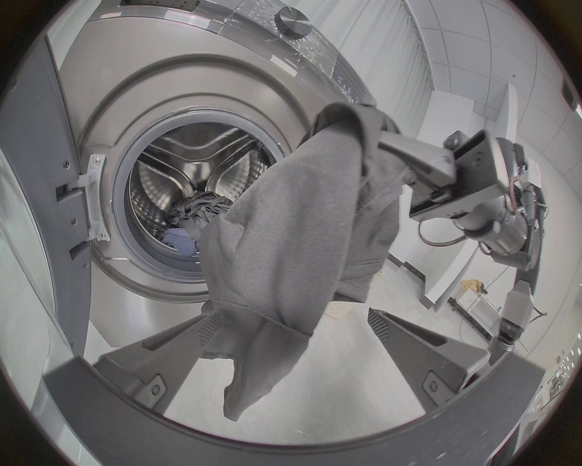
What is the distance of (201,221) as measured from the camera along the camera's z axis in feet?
1.242

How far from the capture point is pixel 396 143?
0.093 meters

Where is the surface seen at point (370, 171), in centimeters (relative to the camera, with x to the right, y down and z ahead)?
(5.1, -3.9, 9.2)

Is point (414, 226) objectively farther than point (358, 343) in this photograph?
Yes

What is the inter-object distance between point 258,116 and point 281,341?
11.33 inches

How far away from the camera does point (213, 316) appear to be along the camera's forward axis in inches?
3.48

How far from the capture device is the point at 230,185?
1.688ft

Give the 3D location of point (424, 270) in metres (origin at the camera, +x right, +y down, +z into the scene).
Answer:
(2.081, 0.603, 1.976)

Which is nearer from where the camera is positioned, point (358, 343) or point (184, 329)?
point (184, 329)

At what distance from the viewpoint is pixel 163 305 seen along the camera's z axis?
10.62 inches

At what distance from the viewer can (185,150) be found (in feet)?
1.235

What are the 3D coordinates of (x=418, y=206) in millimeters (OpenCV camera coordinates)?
(130, -26, 133)

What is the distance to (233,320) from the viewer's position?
0.117 metres

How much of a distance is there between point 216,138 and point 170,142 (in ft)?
0.457

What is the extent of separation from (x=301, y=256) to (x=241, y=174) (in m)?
0.530

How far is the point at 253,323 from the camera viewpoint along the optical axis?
11.3cm

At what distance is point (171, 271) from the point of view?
25.8cm

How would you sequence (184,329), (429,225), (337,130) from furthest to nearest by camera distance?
1. (429,225)
2. (337,130)
3. (184,329)

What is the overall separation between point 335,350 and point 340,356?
0.035 m

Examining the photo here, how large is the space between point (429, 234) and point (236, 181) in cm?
261.4

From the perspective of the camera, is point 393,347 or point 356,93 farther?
point 356,93

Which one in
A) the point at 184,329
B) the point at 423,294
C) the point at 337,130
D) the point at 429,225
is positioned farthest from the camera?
the point at 429,225

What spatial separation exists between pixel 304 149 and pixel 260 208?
0.161ft
